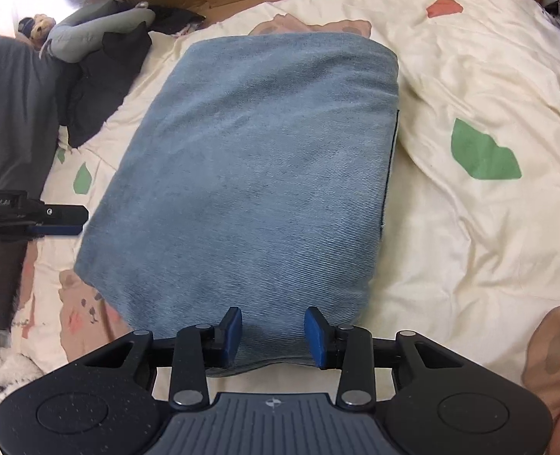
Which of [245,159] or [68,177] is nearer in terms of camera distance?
[245,159]

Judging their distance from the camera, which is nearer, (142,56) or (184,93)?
(184,93)

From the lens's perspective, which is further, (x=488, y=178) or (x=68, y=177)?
(x=68, y=177)

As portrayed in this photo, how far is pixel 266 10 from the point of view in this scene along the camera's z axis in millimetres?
394

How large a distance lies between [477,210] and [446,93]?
127mm

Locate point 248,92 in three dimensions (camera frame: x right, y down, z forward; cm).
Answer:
(-2.8, -12.3, 23.6)

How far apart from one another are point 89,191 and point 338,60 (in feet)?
1.328

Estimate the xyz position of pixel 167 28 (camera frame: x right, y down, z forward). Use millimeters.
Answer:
(-252, -461, 495)

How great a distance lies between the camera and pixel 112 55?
420 mm

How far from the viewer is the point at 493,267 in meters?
0.161

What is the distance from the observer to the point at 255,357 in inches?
6.26

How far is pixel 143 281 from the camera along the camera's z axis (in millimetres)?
195

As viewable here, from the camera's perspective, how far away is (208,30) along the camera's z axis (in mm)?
443

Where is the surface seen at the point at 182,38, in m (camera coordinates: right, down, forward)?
(-0.192, -0.386, 0.458)

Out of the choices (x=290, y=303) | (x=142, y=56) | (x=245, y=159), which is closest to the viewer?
(x=290, y=303)

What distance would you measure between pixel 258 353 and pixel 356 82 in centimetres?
22.2

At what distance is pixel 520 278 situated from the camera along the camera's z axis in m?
0.149

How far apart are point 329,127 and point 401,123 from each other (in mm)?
77

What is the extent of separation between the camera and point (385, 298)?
190 millimetres

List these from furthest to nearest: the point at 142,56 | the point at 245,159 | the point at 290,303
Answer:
the point at 142,56, the point at 245,159, the point at 290,303

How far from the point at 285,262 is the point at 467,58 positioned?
31.0 centimetres

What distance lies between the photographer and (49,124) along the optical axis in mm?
487

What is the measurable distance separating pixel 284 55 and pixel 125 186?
0.633ft
